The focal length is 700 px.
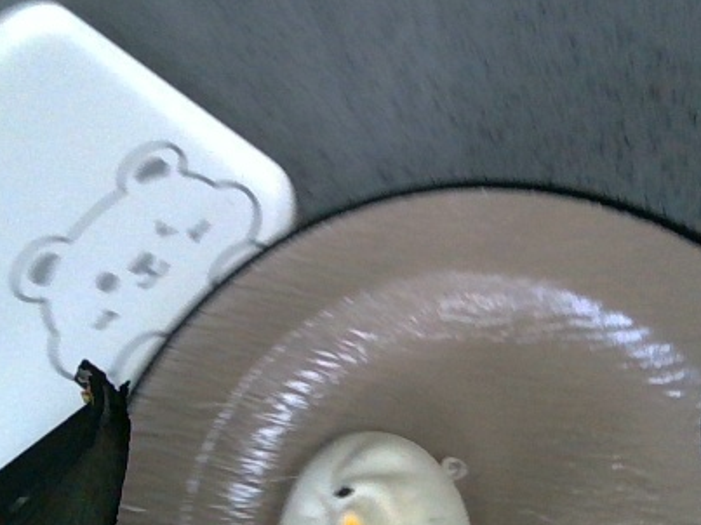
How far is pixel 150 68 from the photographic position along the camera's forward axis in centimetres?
38.2

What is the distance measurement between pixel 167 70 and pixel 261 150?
0.092 metres

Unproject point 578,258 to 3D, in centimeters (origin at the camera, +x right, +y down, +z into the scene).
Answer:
(6.9, -0.1, 21.0)

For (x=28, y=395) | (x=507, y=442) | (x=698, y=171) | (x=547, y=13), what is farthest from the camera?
(x=547, y=13)

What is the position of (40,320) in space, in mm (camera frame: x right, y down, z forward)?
(-143, 27, 317)

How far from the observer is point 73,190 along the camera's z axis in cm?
35.7

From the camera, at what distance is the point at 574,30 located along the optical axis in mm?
314

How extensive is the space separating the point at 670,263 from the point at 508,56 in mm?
153

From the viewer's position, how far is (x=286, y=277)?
228 mm

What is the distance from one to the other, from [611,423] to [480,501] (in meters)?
0.044

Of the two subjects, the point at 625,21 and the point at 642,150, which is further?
the point at 625,21

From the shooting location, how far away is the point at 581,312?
0.210 metres

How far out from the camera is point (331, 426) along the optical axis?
0.221 m

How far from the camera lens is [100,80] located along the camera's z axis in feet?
1.292

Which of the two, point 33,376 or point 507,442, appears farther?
point 33,376

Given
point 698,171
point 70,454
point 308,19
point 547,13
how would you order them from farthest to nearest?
1. point 308,19
2. point 547,13
3. point 698,171
4. point 70,454

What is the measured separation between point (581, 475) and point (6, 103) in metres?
0.377

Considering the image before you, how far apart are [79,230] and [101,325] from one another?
0.063 m

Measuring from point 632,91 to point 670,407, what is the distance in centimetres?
14.9

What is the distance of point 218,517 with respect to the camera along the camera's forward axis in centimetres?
20.9

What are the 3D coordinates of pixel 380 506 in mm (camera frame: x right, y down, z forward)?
(8, 62, 176)

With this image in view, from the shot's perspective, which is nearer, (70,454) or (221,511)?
(70,454)

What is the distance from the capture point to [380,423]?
0.719 feet
